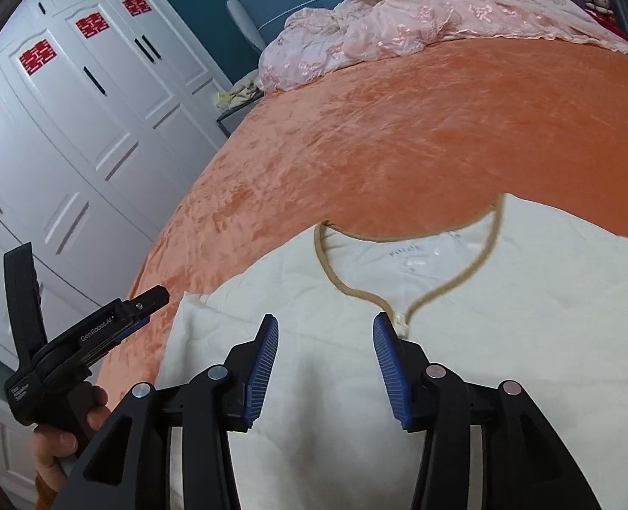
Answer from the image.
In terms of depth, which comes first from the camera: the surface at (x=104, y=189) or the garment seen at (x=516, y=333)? The garment seen at (x=516, y=333) is in front.
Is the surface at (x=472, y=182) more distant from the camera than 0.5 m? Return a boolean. False
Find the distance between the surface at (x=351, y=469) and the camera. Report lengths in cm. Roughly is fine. Roughly 13 cm from the viewpoint.
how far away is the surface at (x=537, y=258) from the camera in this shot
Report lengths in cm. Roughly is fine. 14 cm.
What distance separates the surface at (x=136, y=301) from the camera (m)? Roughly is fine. It's 0.17 m away.
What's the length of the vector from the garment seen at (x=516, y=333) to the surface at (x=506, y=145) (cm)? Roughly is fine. It's about 23 cm.
